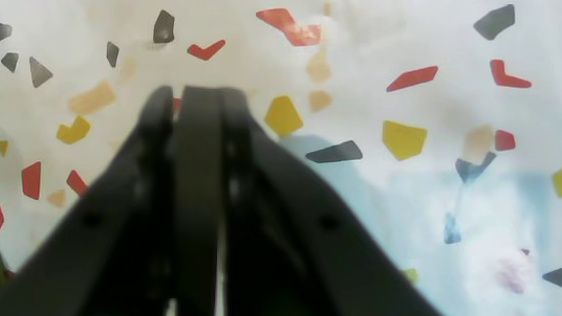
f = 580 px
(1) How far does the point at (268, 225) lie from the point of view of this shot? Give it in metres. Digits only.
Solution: 0.088
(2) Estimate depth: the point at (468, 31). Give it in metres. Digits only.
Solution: 0.171
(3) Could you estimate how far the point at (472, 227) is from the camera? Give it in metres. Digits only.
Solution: 0.180
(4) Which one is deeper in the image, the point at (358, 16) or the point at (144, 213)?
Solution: point at (358, 16)
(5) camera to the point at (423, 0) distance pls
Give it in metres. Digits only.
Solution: 0.172
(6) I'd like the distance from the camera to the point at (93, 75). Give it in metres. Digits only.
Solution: 0.192
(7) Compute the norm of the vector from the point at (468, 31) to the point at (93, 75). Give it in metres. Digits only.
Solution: 0.118
